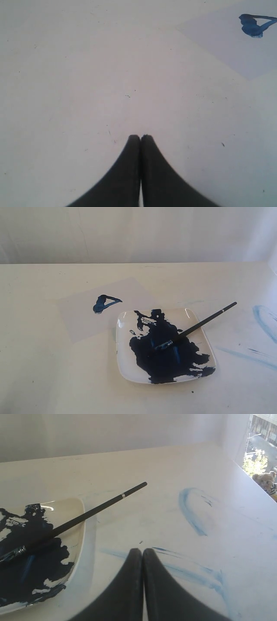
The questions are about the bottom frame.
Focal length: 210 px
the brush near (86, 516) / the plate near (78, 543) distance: 5.0cm
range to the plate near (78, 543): 35.9cm
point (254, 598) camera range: 26.1cm
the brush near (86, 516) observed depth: 38.2cm
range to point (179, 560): 31.8cm
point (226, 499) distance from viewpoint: 43.4cm
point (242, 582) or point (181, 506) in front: Point (242, 582)
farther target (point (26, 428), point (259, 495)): Point (26, 428)
